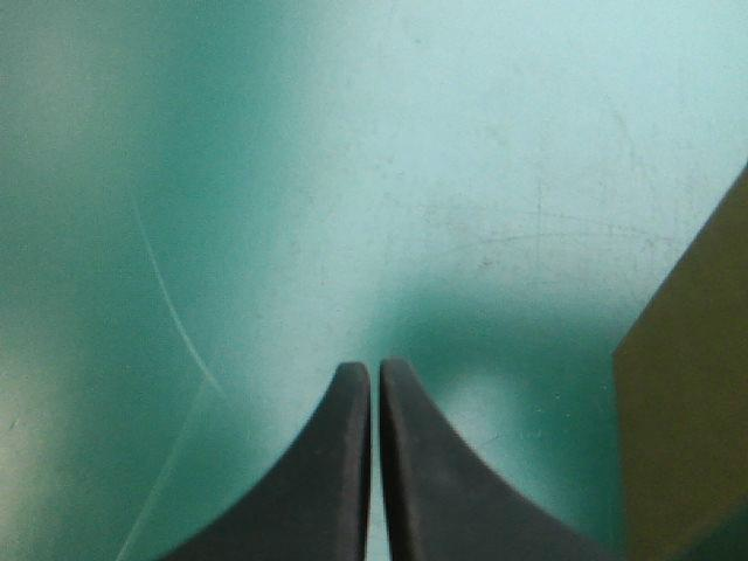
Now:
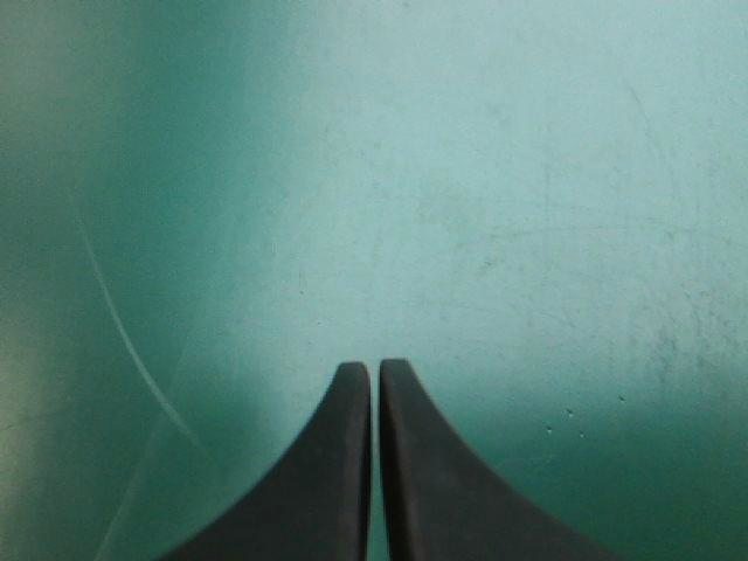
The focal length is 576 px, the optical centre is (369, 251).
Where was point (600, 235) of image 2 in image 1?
[586, 242]
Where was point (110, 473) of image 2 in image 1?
[161, 431]
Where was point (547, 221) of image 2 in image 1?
[539, 228]
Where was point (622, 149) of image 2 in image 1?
[607, 166]
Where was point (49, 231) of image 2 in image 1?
[114, 228]
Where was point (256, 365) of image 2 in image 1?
[284, 345]
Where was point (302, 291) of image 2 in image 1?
[323, 284]
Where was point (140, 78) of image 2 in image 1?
[190, 102]
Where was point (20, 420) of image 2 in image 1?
[88, 383]
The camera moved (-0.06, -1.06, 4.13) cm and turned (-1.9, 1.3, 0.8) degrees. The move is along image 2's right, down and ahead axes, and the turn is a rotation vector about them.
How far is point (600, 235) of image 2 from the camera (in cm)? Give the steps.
Same point in image 1: (586, 242)
Lens distortion: small
With the camera's turn undone = (586, 242) rotated by (1.9, -1.3, -0.8) degrees = (571, 220)
Shift in x = 571 - 600 = -29 px
Pixels from centre = 571 - 369 = 202 px
Depth = (focal length * move right - pixels from centre * move ahead) / shift = (576 * (-0.06) - 202 * 4.13) / (-29) = (-34.56 - 834.26) / (-29) = -868.82 / (-29) = 30.0 cm
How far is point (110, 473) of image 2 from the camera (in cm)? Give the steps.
Same point in image 1: (161, 431)
Lens distortion: small
With the camera's turn undone = (161, 431) rotated by (1.9, -1.3, -0.8) degrees = (151, 415)
Shift in y = 415 - 473 = -58 px
Pixels from centre = 415 - 251 = 164 px
Depth = (focal length * move down - pixels from centre * move ahead) / shift = (576 * (-1.06) - 164 * 4.13) / (-58) = (-610.56 - 677.32) / (-58) = -1287.88 / (-58) = 22.2 cm
